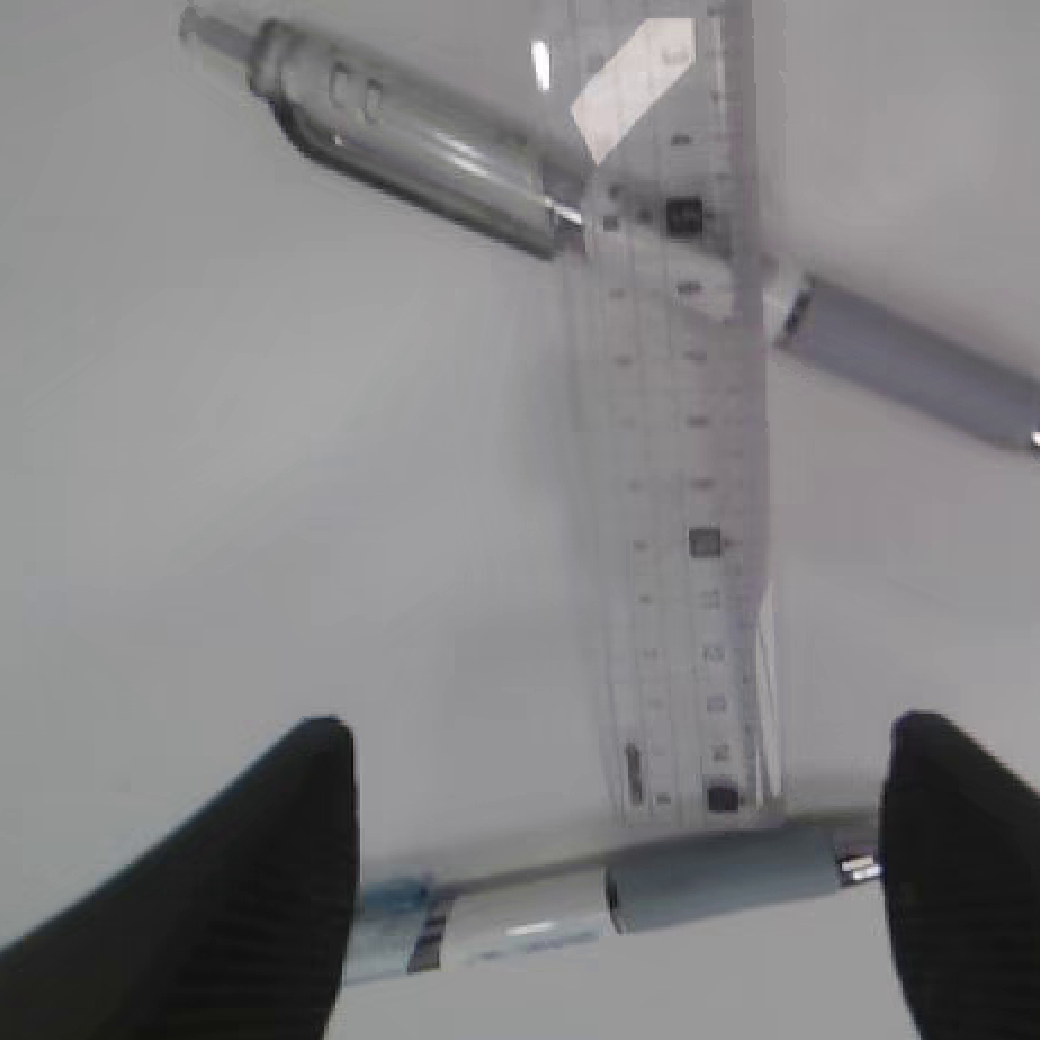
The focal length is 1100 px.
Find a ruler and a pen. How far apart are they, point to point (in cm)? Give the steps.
Ruler: pixel (651, 79), depth ≈ 15.0 cm
Pen: pixel (365, 118), depth ≈ 15.2 cm
Offset in the image plane ≈ 3.9 cm
Depth offset = 15.2 - 15.0 = 0.2 cm
Total distance = sqrt(offset in the image plane^2 + depth offset^2) = sqrt(3.9^2 + 0.2^2) = 3.9 cm
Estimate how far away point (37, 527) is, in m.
0.187
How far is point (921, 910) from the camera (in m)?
0.107
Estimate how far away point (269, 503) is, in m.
0.182
